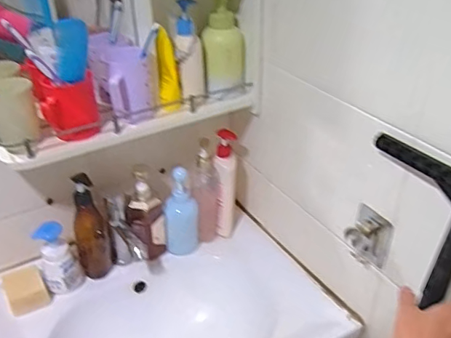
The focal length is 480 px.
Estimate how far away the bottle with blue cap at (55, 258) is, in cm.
96.2
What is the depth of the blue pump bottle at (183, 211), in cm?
105.9
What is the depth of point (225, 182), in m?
1.05
